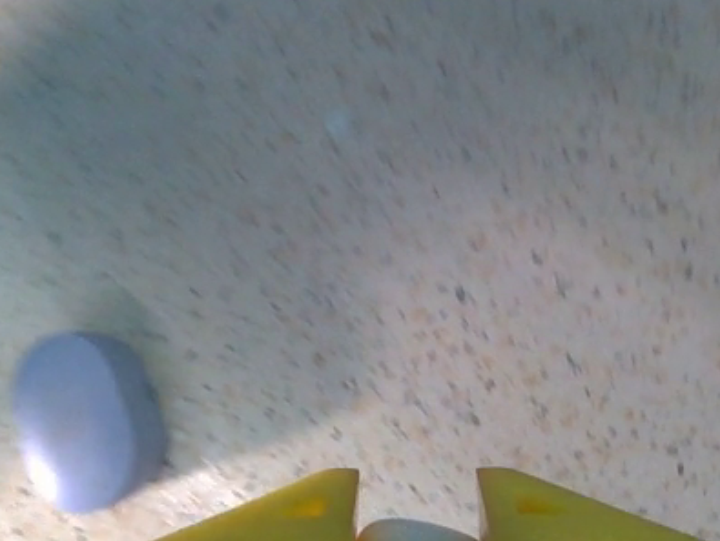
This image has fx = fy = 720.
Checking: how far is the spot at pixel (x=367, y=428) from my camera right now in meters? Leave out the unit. 0.232
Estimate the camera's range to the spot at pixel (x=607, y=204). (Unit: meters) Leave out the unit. 0.215
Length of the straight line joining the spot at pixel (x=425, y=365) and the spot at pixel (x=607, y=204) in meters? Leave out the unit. 0.076
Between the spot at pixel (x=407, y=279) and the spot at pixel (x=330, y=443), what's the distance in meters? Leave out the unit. 0.059
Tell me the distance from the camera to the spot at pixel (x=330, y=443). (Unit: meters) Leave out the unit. 0.236
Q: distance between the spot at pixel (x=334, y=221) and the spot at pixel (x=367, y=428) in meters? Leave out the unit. 0.069
